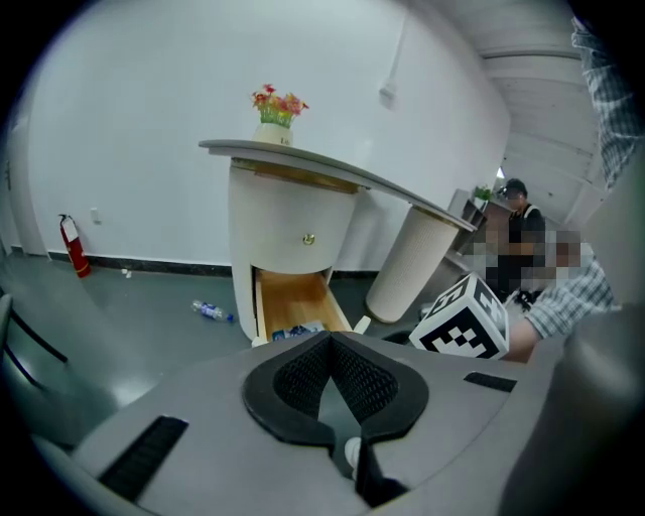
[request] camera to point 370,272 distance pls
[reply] 127.7 cm
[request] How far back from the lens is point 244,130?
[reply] 53.5 cm
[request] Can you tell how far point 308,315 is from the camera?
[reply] 48.2 cm
